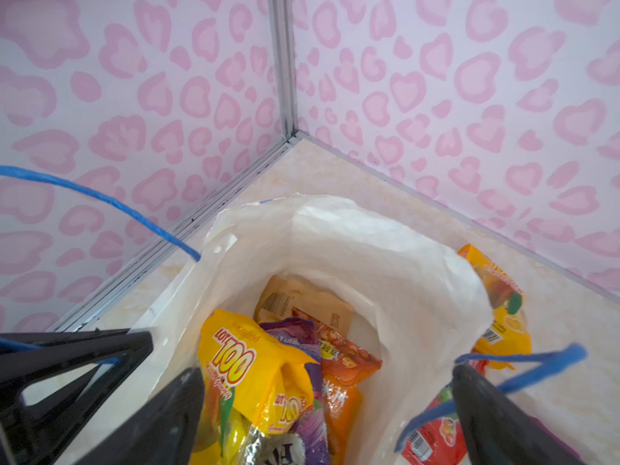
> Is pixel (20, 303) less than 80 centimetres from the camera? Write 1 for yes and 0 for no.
1
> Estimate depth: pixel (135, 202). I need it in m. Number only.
0.520
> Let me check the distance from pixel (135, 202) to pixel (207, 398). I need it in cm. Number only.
41.3
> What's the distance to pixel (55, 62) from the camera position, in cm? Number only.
35.1
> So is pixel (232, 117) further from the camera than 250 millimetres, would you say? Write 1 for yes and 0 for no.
1
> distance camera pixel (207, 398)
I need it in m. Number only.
0.246
